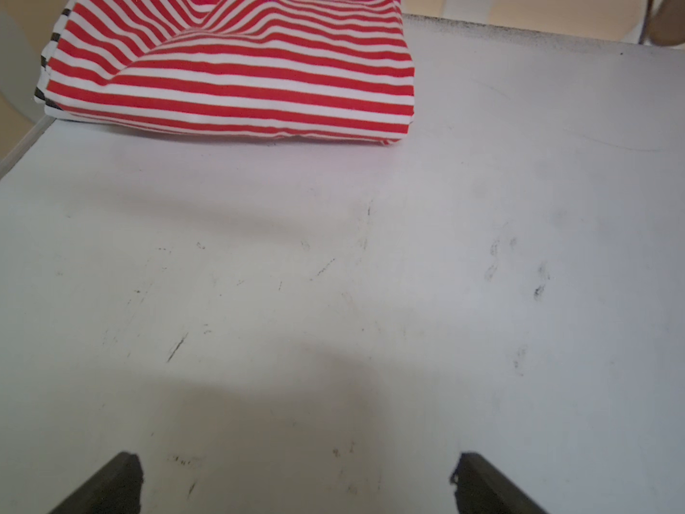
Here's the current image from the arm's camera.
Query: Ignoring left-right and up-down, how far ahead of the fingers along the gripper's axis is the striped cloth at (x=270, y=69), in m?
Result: 0.174m
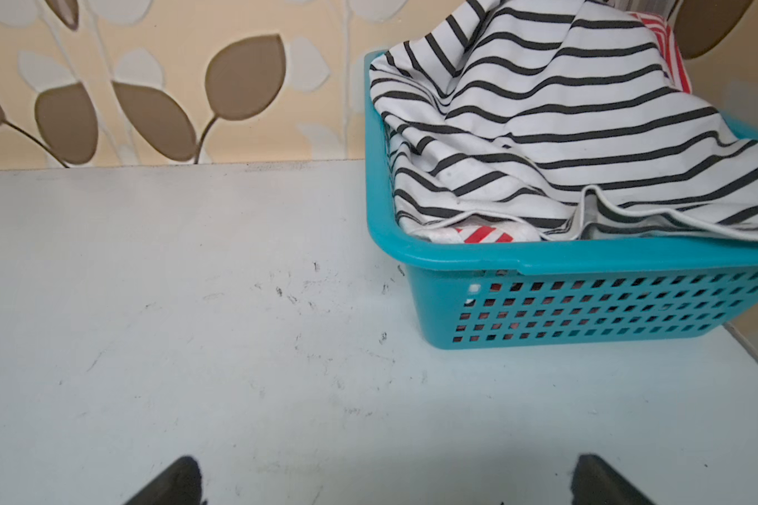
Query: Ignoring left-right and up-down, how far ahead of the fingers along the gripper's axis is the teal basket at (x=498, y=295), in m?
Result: 0.104m
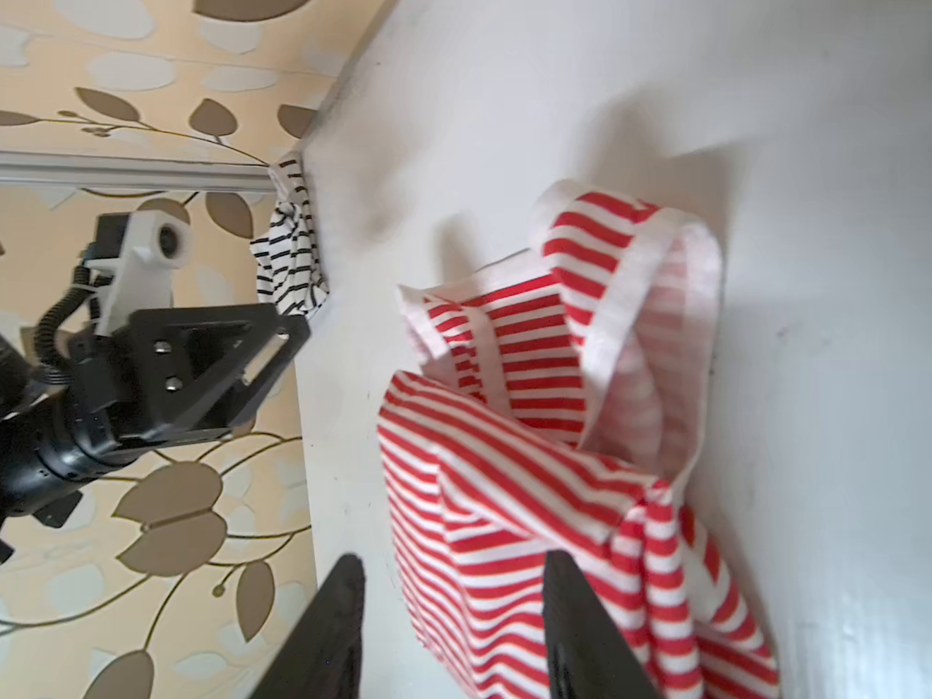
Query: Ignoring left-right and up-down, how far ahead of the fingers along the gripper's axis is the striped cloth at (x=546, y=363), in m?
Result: 0.132m
